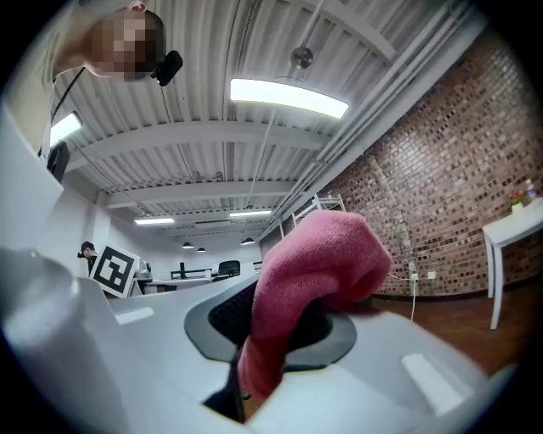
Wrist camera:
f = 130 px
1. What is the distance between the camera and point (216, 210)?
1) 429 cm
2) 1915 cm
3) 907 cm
1
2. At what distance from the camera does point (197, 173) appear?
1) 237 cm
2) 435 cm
1
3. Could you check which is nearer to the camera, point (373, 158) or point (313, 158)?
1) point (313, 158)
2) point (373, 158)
2
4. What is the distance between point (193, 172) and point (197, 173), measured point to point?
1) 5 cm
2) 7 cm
2
